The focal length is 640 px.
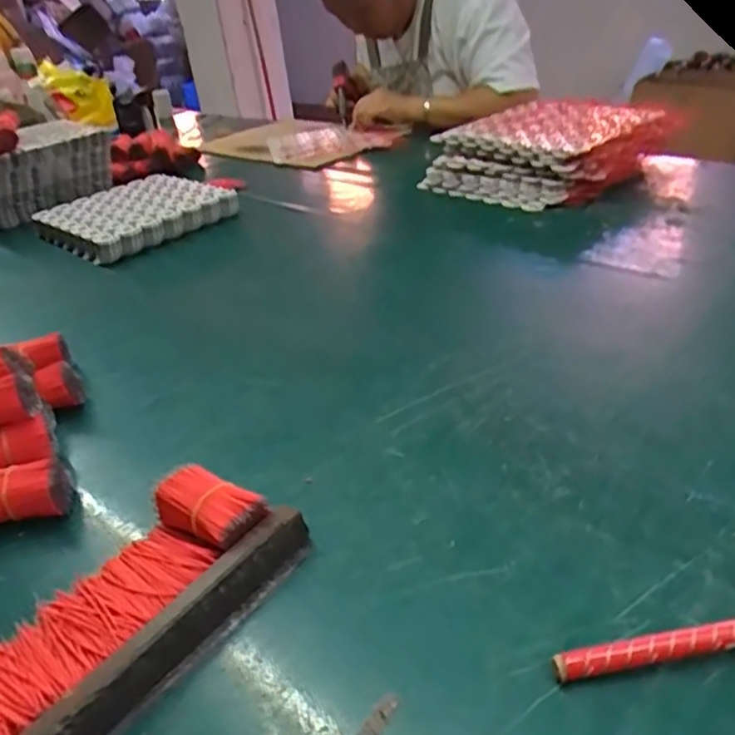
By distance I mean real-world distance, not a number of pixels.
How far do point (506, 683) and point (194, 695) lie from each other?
0.15 metres

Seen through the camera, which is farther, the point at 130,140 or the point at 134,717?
the point at 130,140

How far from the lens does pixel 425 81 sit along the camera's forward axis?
1250mm

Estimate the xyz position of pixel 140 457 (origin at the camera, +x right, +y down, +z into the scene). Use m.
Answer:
(-0.166, 0.066, 0.466)

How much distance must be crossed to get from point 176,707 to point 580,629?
0.19 metres

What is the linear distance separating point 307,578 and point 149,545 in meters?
0.10

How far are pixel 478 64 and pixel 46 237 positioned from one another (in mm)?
793

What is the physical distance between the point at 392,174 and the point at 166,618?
1.07 metres

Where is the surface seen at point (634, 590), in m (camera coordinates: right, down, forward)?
(0.135, 0.113, 0.323)

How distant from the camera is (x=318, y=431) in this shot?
46.5 cm

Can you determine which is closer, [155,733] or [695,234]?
[155,733]

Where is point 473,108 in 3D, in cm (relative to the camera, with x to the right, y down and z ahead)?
(20.0, -49.0, 120.8)

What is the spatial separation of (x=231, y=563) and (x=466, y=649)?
0.13 m

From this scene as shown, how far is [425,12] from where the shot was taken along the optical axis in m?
1.20

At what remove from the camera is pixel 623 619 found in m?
0.31

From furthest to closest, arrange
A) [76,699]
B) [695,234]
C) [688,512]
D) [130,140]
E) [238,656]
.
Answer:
[130,140]
[695,234]
[688,512]
[238,656]
[76,699]

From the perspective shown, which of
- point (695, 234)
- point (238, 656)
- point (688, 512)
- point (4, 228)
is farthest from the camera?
point (4, 228)

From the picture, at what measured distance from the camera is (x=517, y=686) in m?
0.29

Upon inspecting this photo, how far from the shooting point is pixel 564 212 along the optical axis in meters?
0.79

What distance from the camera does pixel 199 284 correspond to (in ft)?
2.46

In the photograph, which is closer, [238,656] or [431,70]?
[238,656]

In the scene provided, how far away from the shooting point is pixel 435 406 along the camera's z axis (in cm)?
47.6

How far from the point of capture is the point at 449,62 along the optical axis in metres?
1.21
